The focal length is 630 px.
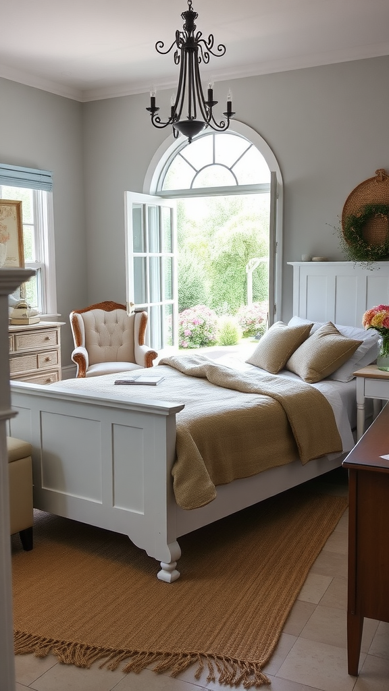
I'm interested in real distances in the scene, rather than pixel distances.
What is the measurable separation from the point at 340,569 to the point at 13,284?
2128mm

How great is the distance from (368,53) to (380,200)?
110cm

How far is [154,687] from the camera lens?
2.01 meters

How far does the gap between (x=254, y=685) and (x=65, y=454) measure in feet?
4.64

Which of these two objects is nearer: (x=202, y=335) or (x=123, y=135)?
(x=123, y=135)

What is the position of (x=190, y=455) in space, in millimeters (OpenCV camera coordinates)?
(-16, 468, 2678)

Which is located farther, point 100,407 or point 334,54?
point 334,54

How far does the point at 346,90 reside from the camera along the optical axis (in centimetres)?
482

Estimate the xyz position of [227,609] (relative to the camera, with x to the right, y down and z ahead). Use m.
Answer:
(0.13, 1.03, 2.46)

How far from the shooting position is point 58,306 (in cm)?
595

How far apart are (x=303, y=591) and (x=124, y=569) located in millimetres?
787

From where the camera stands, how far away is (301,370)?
3.97 metres

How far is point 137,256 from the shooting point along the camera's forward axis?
5.62 m

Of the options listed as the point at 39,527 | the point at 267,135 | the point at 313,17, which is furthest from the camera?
the point at 267,135

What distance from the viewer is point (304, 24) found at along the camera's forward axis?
4.25 metres

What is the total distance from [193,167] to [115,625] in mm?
4408

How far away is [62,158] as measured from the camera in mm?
5922

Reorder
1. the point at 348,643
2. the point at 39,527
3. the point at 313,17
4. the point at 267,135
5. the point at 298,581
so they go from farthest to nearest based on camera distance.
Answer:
the point at 267,135, the point at 313,17, the point at 39,527, the point at 298,581, the point at 348,643

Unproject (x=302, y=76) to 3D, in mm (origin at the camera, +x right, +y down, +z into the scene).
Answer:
(860, -2136, 4984)

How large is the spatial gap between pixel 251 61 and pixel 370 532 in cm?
424

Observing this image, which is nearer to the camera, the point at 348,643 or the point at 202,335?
the point at 348,643

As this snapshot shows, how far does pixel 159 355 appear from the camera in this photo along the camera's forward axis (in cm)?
586

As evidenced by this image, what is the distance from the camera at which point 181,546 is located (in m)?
3.07
